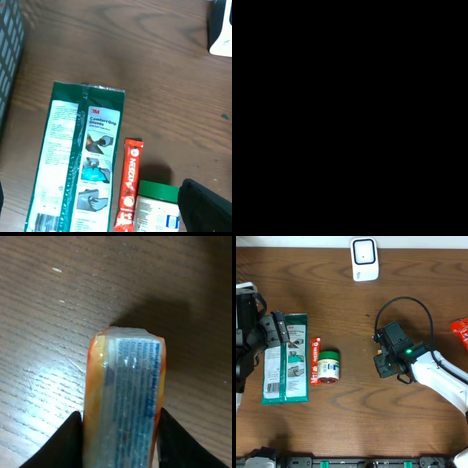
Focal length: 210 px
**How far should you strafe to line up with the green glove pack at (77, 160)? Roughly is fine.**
For the green glove pack at (77, 160): 2 cm to the left.

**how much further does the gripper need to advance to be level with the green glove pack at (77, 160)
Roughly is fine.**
Around 22 cm forward.

